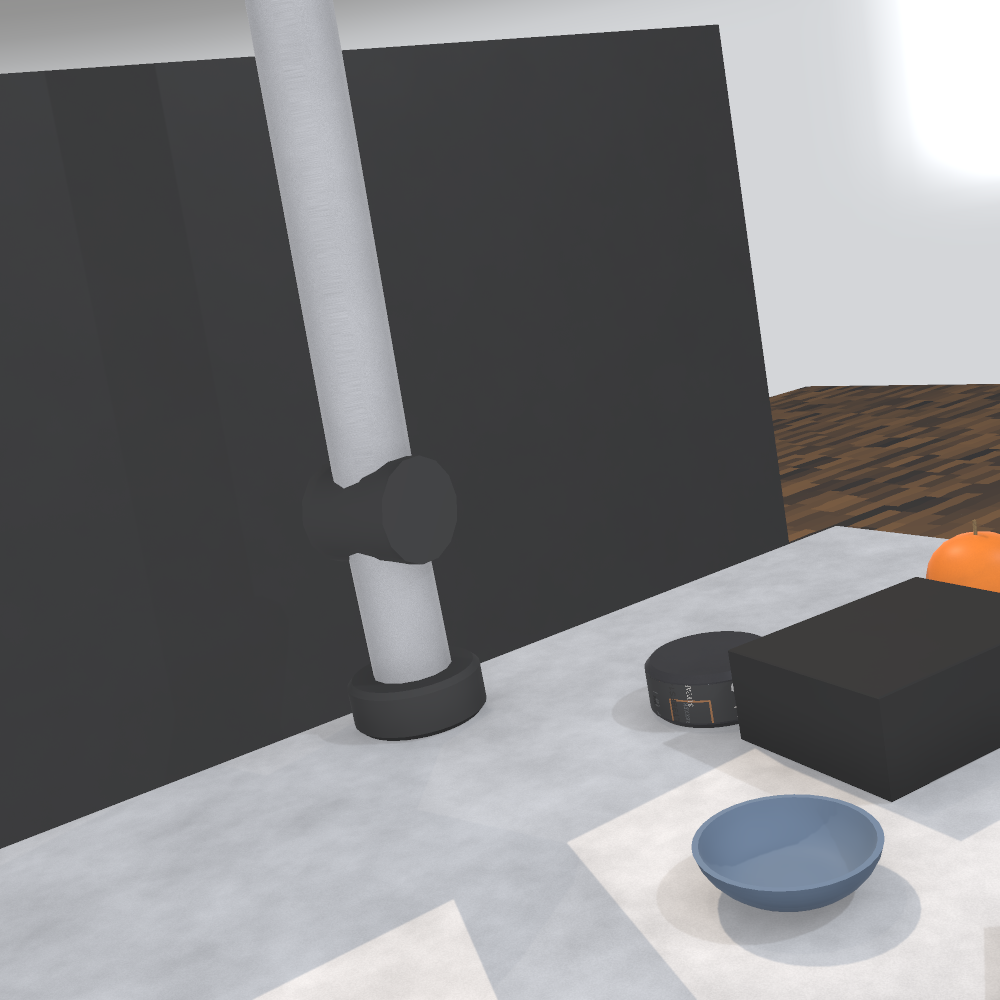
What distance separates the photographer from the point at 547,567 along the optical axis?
103.2cm

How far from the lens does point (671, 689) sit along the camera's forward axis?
2.354 ft

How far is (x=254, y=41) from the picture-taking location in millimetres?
732

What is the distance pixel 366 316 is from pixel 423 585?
185 mm

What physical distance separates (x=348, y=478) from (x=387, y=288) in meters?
0.224

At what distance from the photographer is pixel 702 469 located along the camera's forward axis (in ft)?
3.674

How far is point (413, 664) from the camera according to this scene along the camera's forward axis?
0.790 metres

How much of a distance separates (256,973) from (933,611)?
42.3cm

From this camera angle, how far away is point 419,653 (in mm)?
790

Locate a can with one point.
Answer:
(695, 679)

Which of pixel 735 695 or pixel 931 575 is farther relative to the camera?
pixel 931 575

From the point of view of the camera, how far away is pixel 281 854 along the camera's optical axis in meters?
0.654

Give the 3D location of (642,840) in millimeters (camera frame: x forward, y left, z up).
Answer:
(596, -73, -175)

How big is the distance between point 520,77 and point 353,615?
1.551ft

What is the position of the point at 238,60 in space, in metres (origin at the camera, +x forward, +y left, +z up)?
(0.852, 0.192, 0.323)

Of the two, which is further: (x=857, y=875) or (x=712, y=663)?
(x=712, y=663)

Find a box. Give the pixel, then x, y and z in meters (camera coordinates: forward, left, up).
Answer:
(878, 686), at (0.590, -0.193, -0.095)

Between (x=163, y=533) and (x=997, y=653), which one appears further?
(x=163, y=533)

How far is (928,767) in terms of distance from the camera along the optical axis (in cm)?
59.8
